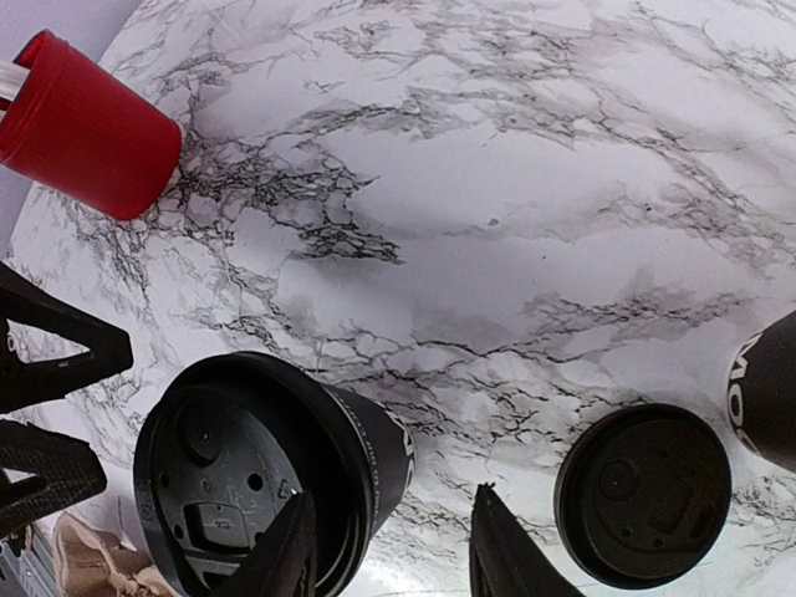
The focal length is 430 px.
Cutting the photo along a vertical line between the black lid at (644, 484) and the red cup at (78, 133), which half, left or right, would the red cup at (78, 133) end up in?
left
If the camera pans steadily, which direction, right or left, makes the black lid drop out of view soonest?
left
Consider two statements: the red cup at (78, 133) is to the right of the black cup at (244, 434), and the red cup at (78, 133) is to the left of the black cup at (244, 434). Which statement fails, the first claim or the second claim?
the first claim
